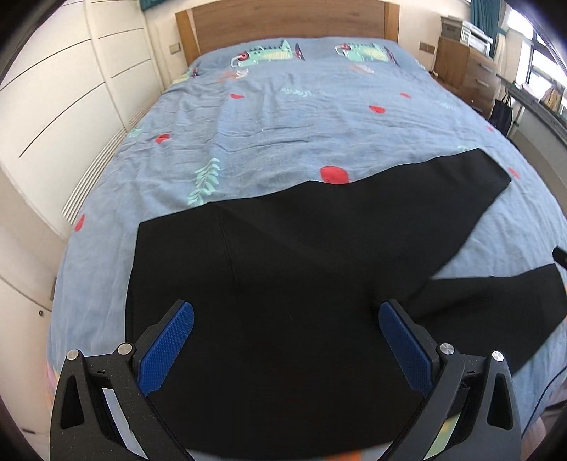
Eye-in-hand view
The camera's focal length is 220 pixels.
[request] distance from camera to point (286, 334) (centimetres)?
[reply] The depth is 17.8 centimetres.
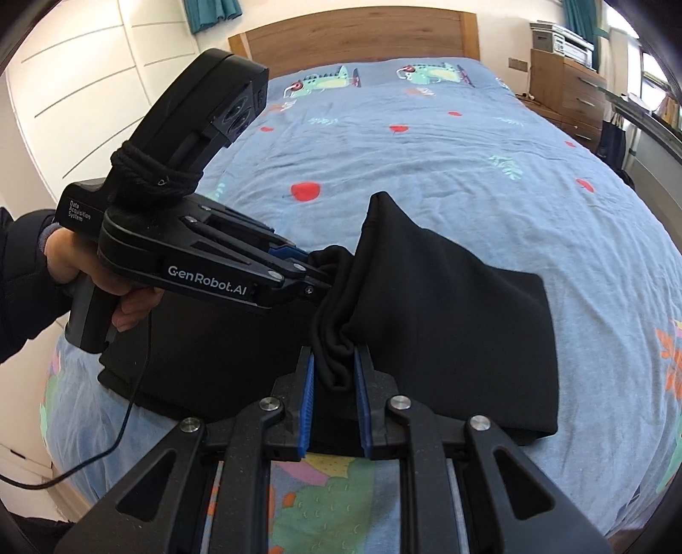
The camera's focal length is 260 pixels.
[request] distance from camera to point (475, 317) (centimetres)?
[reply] The depth is 18.4 centimetres.
